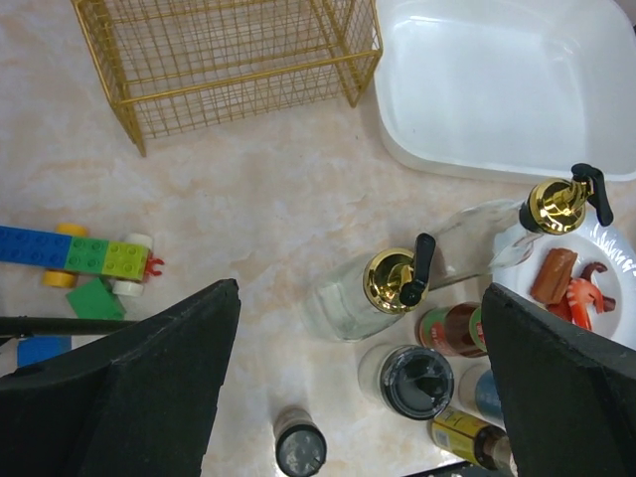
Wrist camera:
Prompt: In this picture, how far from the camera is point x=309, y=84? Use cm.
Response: 53.7 centimeters.

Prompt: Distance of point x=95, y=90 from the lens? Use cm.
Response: 50.2 centimeters.

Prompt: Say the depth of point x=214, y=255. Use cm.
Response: 47.5 centimeters.

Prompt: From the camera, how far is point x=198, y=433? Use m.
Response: 0.118 meters.

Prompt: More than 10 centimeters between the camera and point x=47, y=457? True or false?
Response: False.

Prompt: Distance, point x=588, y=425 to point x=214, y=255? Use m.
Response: 0.432 meters.

